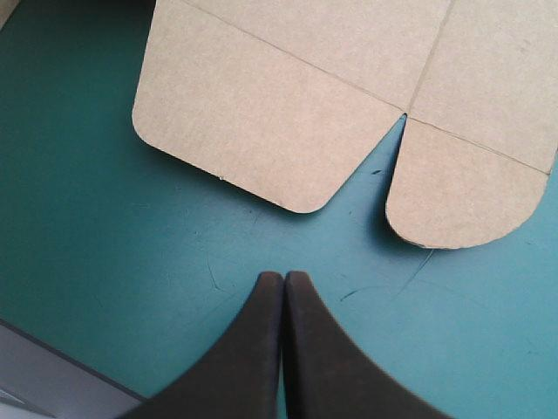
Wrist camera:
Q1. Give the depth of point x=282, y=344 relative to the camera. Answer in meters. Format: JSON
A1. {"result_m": 0.103}

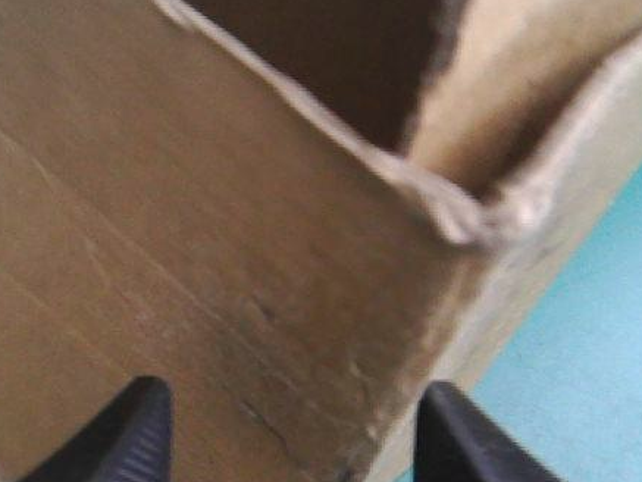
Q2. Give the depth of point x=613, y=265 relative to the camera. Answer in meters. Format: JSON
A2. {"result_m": 0.326}

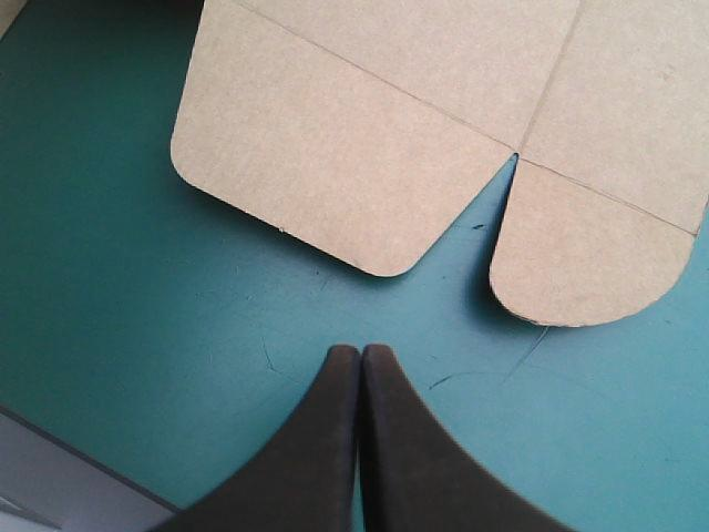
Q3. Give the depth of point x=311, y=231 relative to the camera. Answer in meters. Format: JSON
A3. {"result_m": 0.250}

